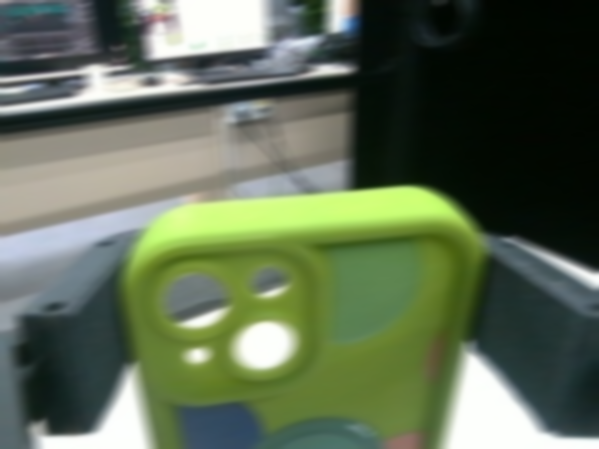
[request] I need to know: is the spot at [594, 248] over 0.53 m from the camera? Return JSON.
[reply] {"estimate": true}
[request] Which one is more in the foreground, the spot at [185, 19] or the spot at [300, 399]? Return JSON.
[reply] {"estimate": "spot at [300, 399]"}
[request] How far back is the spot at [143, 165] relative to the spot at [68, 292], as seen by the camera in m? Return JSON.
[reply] {"estimate_m": 1.420}
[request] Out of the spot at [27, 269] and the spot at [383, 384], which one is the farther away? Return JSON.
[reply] {"estimate": "spot at [27, 269]"}
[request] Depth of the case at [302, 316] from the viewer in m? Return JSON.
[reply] {"estimate_m": 0.088}
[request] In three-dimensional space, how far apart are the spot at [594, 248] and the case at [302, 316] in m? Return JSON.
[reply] {"estimate_m": 1.258}
